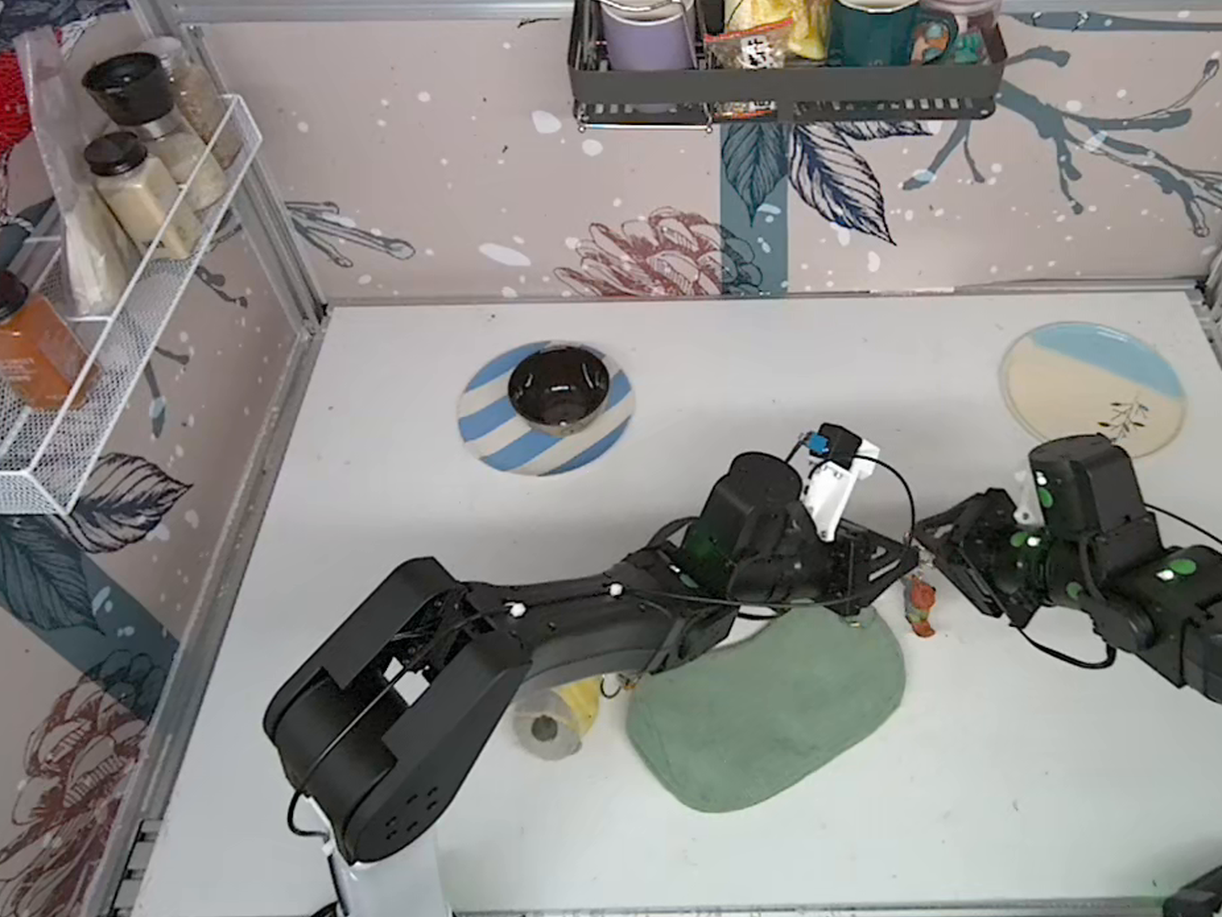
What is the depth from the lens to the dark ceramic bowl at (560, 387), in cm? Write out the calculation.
Opposite edges: (508, 387), (611, 387)
Physical span ≈ 11.6 cm
Apparent span = 611 - 508 = 103 px
Focal length ≈ 960 px
Depth = focal length * physical span / apparent span = 960 * 11.6 / 103 = 108.1 cm
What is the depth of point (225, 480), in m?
1.12
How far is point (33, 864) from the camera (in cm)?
77.8
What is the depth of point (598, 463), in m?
1.07
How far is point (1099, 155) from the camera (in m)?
1.16
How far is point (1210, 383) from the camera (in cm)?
115.4
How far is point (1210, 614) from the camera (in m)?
0.58
